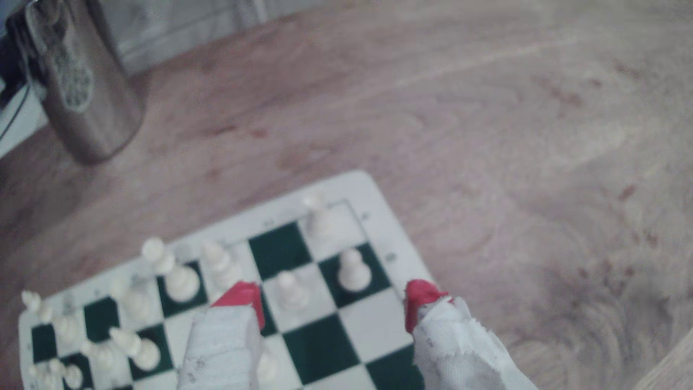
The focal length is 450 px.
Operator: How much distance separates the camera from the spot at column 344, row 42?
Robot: 44.1 cm or so.
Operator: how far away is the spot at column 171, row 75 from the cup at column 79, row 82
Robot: I get 15.0 cm.
